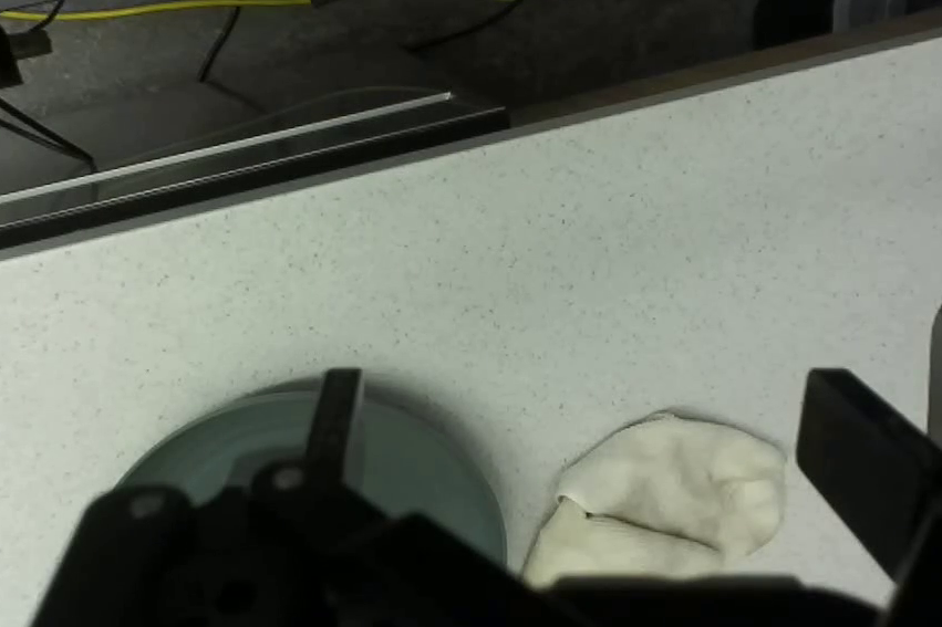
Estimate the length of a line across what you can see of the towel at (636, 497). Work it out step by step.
True size: about 15.9 cm
Edges: (555, 503), (783, 488)
Size in the image = sqrt((783 - 555)^2 + (503 - 488)^2) = 228 px
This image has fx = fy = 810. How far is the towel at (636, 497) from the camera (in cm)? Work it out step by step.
Distance = focal length * true size / size in the image = 810 * 15.9 / 228 = 56.5 cm
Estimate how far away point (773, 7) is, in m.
1.221
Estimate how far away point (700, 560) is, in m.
0.564
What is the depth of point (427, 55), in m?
1.214
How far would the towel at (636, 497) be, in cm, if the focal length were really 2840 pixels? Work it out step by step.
Distance = focal length * true size / size in the image = 2840 * 15.9 / 228 = 198.1 cm
